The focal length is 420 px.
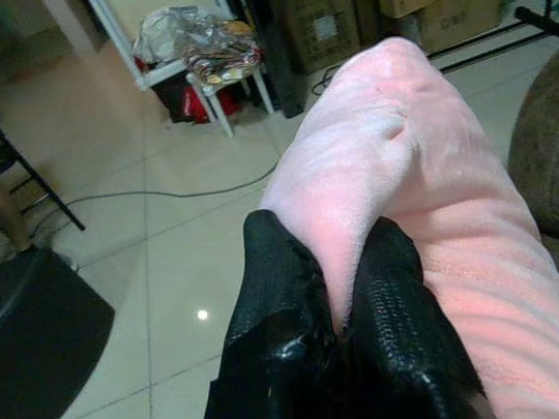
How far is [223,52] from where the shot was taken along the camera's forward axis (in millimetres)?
1472

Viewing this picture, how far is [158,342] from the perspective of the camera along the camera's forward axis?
1.136m

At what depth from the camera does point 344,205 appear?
7.7 cm

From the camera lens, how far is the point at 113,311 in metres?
1.254

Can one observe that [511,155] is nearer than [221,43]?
Yes

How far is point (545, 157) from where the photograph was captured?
1.617ft

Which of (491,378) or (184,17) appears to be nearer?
(491,378)

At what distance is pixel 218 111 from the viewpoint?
5.307 ft

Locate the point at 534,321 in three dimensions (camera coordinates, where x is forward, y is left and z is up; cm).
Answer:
(9.9, -6.0, -2.6)

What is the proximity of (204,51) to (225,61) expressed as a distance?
0.259ft

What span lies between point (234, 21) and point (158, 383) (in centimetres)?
127.1

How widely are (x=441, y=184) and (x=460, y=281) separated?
28 millimetres

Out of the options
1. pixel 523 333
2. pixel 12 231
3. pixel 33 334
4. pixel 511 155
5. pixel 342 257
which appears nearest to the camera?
pixel 342 257

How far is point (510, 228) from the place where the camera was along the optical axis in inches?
5.18

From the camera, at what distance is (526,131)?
0.507 meters

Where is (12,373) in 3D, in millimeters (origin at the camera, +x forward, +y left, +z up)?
(966, 589, -363)

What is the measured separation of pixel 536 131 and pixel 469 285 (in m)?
0.481
